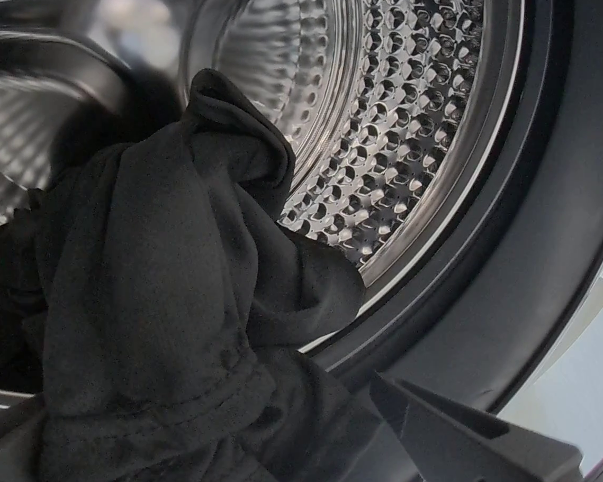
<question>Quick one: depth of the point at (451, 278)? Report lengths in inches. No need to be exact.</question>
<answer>5 inches</answer>
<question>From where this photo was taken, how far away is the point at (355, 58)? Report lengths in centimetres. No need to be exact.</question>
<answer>30 centimetres</answer>
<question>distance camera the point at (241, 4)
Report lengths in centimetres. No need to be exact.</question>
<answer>20 centimetres</answer>
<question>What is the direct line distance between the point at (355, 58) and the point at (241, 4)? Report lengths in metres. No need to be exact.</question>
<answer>0.16 metres</answer>
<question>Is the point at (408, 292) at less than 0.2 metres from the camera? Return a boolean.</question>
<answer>True</answer>
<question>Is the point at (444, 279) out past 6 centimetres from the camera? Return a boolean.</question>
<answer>True</answer>
